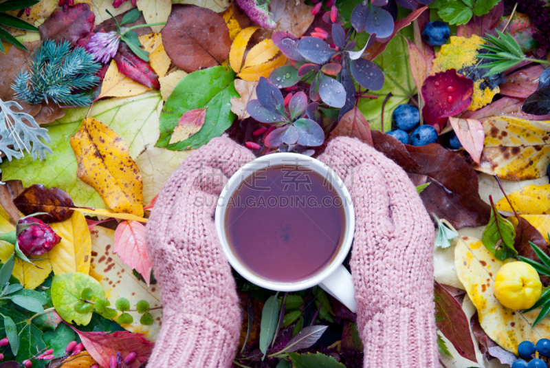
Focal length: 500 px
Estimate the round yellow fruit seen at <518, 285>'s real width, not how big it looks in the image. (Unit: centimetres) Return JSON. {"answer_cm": 3.1}
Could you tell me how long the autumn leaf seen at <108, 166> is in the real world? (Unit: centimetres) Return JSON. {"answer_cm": 7.6}
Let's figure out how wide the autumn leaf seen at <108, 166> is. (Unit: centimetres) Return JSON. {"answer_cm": 3.7}
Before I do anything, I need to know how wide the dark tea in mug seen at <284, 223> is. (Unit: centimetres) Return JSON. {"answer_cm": 7.7}
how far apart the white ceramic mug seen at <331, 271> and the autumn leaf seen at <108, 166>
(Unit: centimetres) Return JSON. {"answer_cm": 17.0}
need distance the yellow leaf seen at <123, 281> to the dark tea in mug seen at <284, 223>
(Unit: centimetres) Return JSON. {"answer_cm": 12.6}
